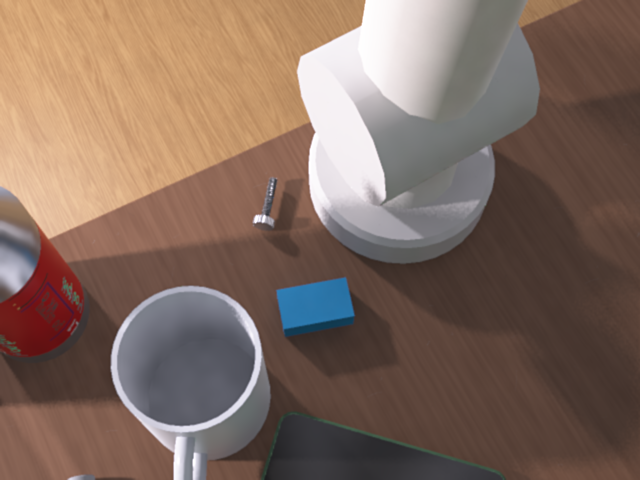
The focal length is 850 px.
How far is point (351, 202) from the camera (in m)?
0.555
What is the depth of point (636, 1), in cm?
66.2
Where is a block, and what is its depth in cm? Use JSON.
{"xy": [315, 307], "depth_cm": 54.6}
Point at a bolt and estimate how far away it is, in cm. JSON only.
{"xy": [267, 207], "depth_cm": 58.1}
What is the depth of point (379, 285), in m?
0.570
